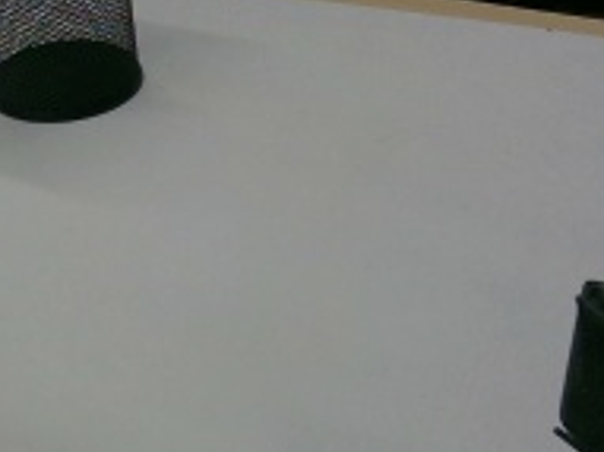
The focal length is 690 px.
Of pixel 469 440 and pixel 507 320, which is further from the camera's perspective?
pixel 507 320

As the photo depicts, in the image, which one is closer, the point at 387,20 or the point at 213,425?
the point at 213,425

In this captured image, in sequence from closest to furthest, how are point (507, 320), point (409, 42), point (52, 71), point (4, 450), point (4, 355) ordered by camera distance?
point (4, 450)
point (4, 355)
point (507, 320)
point (52, 71)
point (409, 42)

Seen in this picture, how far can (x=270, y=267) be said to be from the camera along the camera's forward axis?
257 mm

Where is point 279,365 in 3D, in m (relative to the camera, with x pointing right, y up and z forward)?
(-0.008, -0.045, 0.221)

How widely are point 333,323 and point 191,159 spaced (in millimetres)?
115

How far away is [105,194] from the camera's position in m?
0.29

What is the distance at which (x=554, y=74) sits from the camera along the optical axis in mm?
387

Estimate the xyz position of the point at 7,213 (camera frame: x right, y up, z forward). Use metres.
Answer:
(-0.122, 0.006, 0.272)

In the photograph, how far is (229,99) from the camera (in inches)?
13.95

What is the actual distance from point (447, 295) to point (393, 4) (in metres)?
0.32

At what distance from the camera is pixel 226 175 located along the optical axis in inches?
11.86

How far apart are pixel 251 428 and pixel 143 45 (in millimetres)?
271

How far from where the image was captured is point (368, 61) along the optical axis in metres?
0.39

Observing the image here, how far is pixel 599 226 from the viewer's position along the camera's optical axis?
0.29 metres

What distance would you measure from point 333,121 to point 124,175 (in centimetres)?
10.6

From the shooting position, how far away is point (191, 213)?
27.9cm

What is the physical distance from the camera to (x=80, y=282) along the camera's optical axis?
24.4 centimetres

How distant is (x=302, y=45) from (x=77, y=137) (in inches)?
5.84

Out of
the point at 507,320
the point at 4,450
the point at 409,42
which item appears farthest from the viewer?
the point at 409,42

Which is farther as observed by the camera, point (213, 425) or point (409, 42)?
point (409, 42)

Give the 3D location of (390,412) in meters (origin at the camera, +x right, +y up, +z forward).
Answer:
(0.026, -0.056, 0.210)

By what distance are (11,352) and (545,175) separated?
0.754 ft
